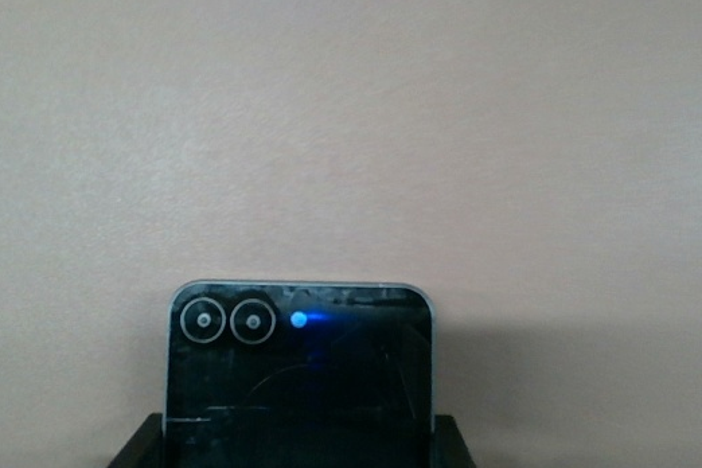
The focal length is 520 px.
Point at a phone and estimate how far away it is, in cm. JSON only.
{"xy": [299, 420], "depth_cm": 14.2}
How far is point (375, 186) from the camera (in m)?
0.166
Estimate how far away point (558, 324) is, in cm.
16.7
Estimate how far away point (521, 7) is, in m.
0.171
